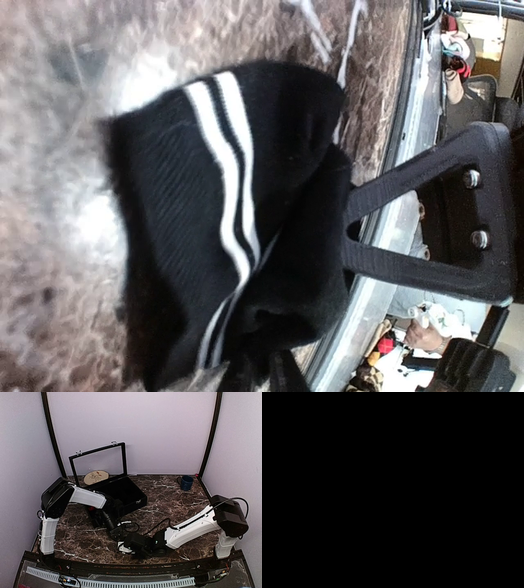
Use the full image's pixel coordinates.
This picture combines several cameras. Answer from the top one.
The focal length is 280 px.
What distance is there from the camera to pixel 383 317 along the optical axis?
538 mm

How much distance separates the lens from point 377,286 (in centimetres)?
30.1

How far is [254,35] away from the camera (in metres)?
0.063

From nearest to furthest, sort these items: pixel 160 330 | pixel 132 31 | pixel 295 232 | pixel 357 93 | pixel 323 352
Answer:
pixel 132 31, pixel 160 330, pixel 295 232, pixel 357 93, pixel 323 352

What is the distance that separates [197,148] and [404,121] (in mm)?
233

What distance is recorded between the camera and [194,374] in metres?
0.077

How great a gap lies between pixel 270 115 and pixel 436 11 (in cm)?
44.5

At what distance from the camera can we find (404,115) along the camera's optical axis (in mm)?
223

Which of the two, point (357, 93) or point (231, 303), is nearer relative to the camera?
point (231, 303)

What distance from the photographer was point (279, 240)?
8.5cm

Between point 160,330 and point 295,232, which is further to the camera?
point 295,232

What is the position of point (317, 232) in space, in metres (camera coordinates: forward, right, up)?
(0.081, 0.018, -0.010)

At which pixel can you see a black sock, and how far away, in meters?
(222, 237), 0.069 meters

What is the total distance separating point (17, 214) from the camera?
0.108ft

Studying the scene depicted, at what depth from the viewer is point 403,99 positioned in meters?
0.213

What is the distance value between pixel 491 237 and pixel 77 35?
118mm

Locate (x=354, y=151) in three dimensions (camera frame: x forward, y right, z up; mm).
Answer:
(136, 51, 23)

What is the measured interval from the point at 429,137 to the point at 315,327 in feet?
1.570
